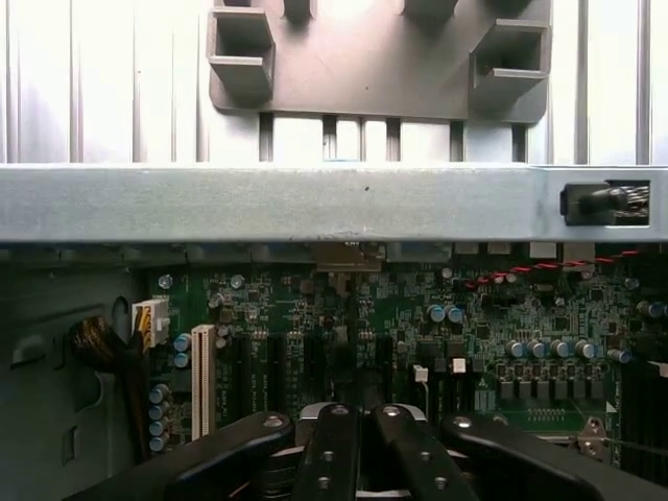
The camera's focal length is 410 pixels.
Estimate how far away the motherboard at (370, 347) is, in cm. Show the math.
True span ≈ 27.9 cm
Endpoints: (150, 353), (629, 340)
Apparent span = √((629 − 150)² + (353 − 340)²) = 479 px
Distance from the camera = focal length × true span ÷ apparent span = 410 × 27.9 ÷ 479 = 23.9 cm
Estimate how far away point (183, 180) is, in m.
0.086
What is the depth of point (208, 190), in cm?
8.7
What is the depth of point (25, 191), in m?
0.086
